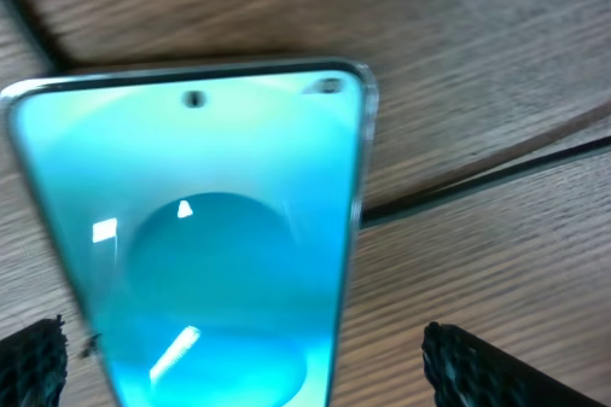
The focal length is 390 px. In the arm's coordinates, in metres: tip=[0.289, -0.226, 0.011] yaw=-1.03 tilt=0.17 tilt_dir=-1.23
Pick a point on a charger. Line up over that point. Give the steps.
Charger: pixel (542, 163)
Going straight down, the gripper lands at: (243, 312)
Error right in the image ≈ 0.093 m
Error up in the image ≈ 0.031 m
Image right, in the arm's axes = (cos(yaw), sin(yaw)) = (cos(-1.03), sin(-1.03)) = (0.515, -0.857)
Image up, in the arm's axes = (-sin(yaw), cos(yaw)) = (0.857, 0.515)
Move = error right × image right + error up × image up = 0.093 × (0.515, -0.857) + 0.031 × (0.857, 0.515) = (0.074, -0.064) m
Goal = tip + move = (0.289, -0.226) + (0.074, -0.064) = (0.363, -0.290) m
Length of the move = √(0.074² + (-0.064)²) = 0.098 m
Lined up to begin with (within 0.02 m)? 0.098 ≥ 0.02, so no
